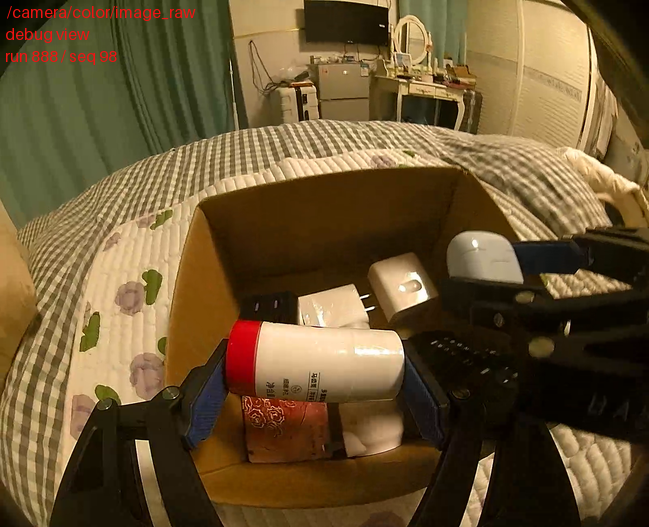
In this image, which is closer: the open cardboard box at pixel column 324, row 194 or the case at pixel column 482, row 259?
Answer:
Looks like the case.
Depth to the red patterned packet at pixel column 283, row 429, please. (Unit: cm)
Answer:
16.2 cm or so.
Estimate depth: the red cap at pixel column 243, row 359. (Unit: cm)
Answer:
It's 9.3 cm away.
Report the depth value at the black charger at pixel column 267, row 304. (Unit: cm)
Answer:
Depth: 16.9 cm.
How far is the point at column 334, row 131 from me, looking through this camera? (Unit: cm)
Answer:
43.0 cm from the camera.
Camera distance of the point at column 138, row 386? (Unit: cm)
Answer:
Depth: 16.9 cm.
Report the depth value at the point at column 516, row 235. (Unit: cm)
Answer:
Roughly 12.6 cm.
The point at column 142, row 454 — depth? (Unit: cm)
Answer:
Roughly 12.6 cm from the viewpoint.
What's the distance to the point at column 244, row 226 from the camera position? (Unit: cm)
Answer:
Roughly 18.9 cm.
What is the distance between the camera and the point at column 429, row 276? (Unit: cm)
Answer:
Somewhere near 21.2 cm.
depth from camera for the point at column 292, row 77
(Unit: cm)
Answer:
Looks like 132.1 cm.
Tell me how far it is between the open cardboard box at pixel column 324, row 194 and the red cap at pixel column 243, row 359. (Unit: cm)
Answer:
It comes to 13.3 cm.
